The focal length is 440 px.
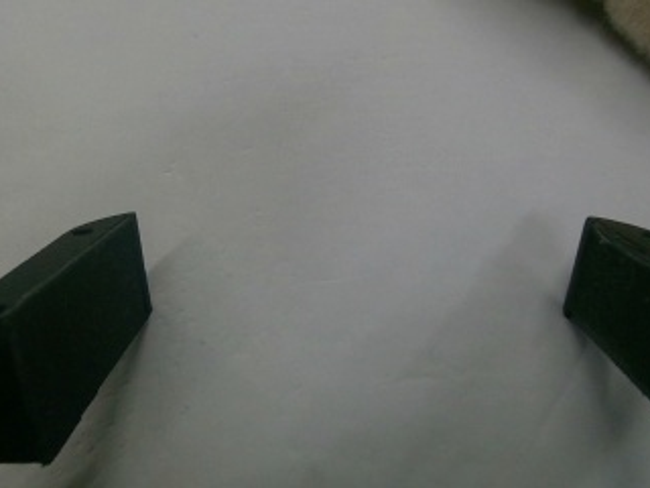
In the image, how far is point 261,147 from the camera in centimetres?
11.4

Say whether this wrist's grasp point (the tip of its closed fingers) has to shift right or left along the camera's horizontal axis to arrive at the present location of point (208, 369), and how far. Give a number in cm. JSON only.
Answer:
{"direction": "left", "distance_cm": 3.5}

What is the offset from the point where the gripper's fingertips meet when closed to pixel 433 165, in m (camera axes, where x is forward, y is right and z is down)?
(0.001, 0.017, -0.027)

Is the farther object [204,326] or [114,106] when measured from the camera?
[114,106]

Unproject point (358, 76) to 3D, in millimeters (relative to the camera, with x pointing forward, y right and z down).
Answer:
(125, 10, -48)

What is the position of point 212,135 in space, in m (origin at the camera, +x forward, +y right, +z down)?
(0.115, -0.030, -0.028)

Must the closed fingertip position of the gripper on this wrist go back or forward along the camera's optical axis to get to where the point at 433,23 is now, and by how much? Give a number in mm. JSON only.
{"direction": "forward", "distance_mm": 22}

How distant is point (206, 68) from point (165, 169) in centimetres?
3.5

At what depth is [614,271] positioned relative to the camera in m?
0.076

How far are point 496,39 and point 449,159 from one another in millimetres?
47

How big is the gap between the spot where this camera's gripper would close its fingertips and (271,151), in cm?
3.9

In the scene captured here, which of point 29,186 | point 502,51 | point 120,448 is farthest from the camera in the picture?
point 502,51

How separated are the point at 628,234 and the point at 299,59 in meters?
0.094

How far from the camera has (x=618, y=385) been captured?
91mm

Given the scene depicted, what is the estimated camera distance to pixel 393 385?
90 millimetres

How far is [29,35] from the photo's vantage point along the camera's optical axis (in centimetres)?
12.7

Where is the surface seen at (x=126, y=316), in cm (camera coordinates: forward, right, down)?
(7.8, -3.5, 1.3)

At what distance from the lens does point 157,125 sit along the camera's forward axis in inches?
4.57

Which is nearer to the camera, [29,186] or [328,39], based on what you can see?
[29,186]

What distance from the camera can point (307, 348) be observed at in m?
0.093

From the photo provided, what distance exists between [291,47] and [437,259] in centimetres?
7.6

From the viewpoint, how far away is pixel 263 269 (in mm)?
100

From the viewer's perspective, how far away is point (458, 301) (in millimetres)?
98

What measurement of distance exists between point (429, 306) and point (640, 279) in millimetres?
40

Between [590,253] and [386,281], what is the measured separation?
4.1 centimetres

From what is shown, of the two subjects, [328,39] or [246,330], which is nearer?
[246,330]

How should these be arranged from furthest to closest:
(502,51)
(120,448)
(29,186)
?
(502,51)
(29,186)
(120,448)
